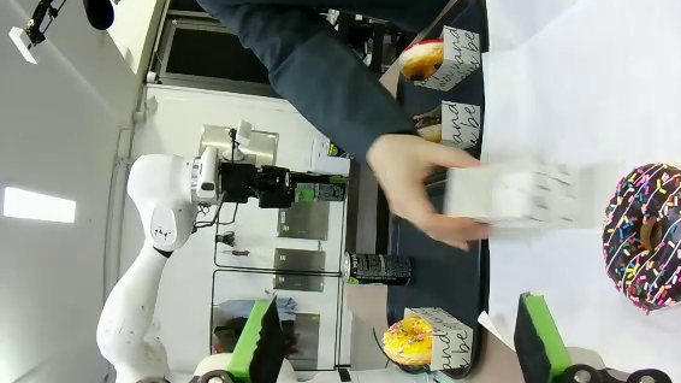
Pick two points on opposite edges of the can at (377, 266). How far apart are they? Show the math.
True span ≈ 4.5 cm
Edge pixels: (377, 283), (378, 254)
Span in the image = sqrt((378 - 377)^2 + (283 - 254)^2) = 29 px
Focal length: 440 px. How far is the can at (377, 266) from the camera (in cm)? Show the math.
Depth = focal length * true span / span in the image = 440 * 4.5 / 29 = 68.3 cm
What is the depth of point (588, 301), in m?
0.312
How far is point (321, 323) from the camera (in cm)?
368.4
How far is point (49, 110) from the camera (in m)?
2.308
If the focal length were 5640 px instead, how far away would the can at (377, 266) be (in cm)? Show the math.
Depth = focal length * true span / span in the image = 5640 * 4.5 / 29 = 875.2 cm
